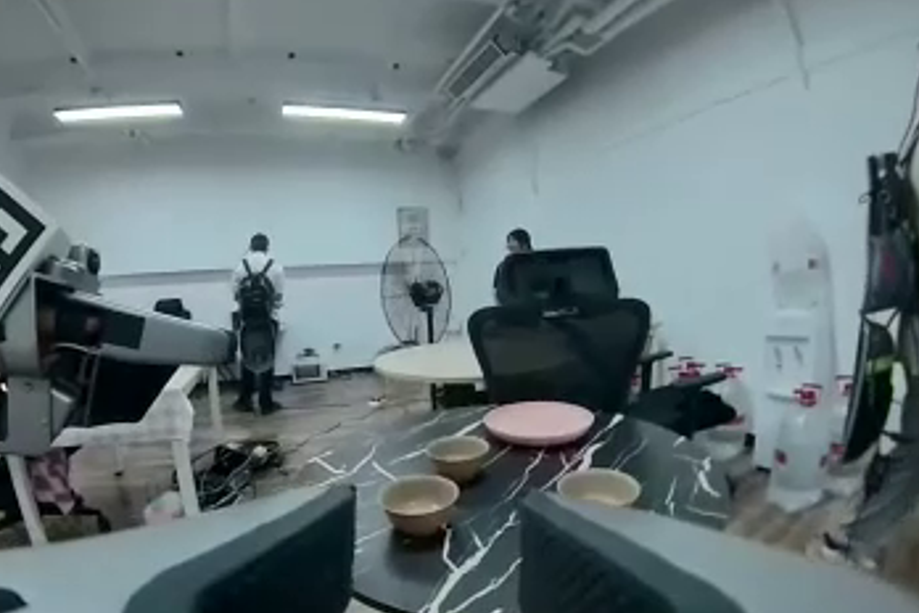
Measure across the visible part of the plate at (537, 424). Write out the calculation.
True size ≈ 24.4 cm
Edge pixels: (484, 425), (592, 425)
Size in pixels = 592 − 484 = 108 px
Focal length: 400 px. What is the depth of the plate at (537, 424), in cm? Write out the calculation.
Depth = focal length × true size / size in pixels = 400 × 24.4 / 108 = 90.4 cm
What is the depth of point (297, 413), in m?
3.567
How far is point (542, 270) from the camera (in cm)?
104.7
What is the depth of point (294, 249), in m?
4.821
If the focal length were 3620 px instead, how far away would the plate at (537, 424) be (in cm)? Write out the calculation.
Depth = focal length × true size / size in pixels = 3620 × 24.4 / 108 = 817.9 cm
